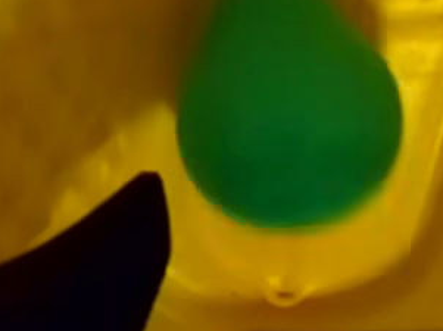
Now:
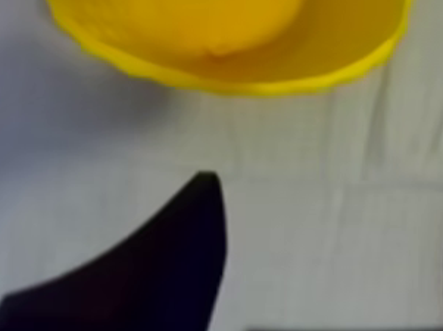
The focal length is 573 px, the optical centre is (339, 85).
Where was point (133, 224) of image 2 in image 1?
out of view
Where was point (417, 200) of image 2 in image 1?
out of view
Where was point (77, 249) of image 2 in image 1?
out of view
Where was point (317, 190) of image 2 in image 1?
out of view
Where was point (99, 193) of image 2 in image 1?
out of view
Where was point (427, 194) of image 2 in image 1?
out of view
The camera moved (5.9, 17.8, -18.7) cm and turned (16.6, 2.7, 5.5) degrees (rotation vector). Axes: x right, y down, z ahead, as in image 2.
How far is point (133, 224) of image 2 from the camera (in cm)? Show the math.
In image 1: out of view, so can't triangulate
Depth ≈ 37.1 cm
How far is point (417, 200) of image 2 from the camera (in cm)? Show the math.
In image 1: out of view, so can't triangulate
Depth ≈ 40.9 cm
